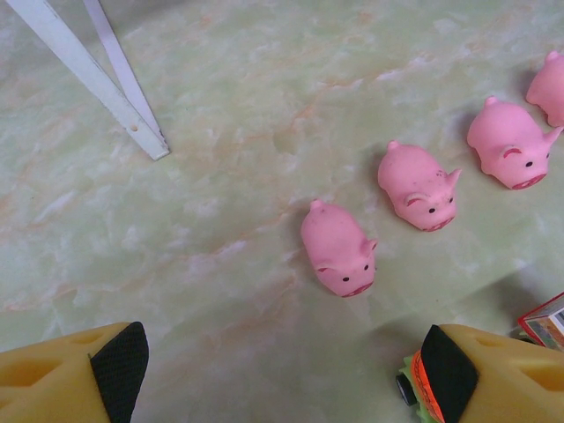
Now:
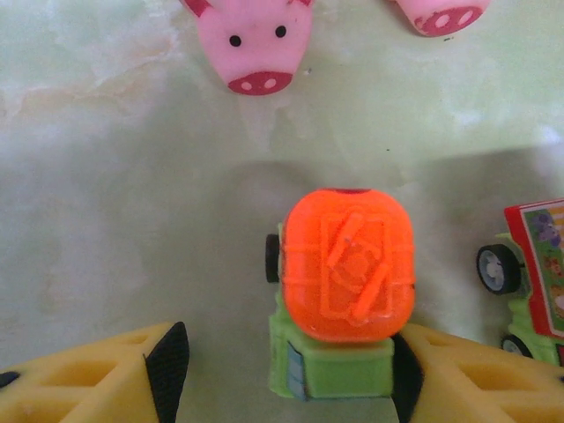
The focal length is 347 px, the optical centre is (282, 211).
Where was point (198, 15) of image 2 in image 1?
[321, 271]
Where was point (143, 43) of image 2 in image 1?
[278, 282]
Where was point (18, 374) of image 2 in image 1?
on the gripper
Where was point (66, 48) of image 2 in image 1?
[236, 298]
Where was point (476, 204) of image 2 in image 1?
[500, 316]
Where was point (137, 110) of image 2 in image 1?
[289, 322]
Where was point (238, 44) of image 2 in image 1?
[347, 280]
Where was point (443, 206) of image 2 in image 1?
[482, 323]
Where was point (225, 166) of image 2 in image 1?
[351, 340]
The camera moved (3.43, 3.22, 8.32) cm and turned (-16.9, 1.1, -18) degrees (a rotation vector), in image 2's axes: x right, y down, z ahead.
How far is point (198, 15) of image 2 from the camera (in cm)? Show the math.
Same point in image 1: (321, 271)
Lens distortion: small
Without the rotation = (321, 271) rotated by (16.9, -1.1, 18) degrees = (310, 177)
Parallax in y = 177 − 15 = 162 px
Pixels from centre = 177 − 211 = -34 px
Depth = (focal length × move down − pixels from centre × move ahead) ÷ parallax = (347 × 3.22 − (-34) × 8.32) ÷ 162 = (1117.34 − (-282.88)) ÷ 162 = 1400.22 ÷ 162 = 8.6 cm
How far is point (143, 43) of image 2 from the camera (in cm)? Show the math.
Same point in image 1: (278, 282)
Lens distortion: small
Without the rotation = (278, 282) rotated by (16.9, -1.1, 18) degrees = (266, 175)
Parallax in y = 175 − 43 = 132 px
Pixels from centre = 175 − 211 = -36 px
Depth = (focal length × move down − pixels from centre × move ahead) ÷ parallax = (347 × 3.22 − (-36) × 8.32) ÷ 132 = (1117.34 − (-299.52)) ÷ 132 = 1416.86 ÷ 132 = 10.7 cm
